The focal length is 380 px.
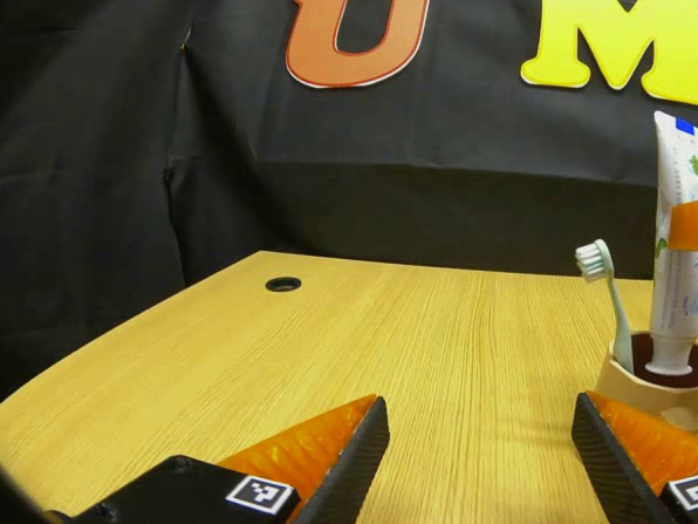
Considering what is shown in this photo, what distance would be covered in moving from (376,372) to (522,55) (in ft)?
1.726

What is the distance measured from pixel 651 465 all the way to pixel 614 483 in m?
0.013

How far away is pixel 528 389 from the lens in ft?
0.875

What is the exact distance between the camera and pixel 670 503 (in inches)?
1.76

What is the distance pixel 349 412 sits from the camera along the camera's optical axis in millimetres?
136

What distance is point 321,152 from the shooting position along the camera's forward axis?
0.586 metres

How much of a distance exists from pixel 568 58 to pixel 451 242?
1.238ft

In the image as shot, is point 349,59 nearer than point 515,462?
No

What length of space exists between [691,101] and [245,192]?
791 millimetres

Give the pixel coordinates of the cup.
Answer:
(659, 387)

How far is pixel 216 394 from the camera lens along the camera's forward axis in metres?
0.292

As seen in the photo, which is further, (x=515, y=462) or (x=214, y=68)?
(x=214, y=68)

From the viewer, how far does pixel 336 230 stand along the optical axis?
62.3 centimetres

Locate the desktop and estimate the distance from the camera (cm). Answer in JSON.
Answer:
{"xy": [394, 373], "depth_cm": 31.5}

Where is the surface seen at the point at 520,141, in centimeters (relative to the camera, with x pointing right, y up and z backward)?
(23.4, 19.9, -46.6)

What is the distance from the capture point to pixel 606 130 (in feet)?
1.354

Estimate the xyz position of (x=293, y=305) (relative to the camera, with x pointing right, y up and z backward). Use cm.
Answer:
(-7.1, -5.9, -46.1)

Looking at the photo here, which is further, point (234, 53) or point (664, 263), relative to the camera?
point (234, 53)

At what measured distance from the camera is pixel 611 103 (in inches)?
15.77
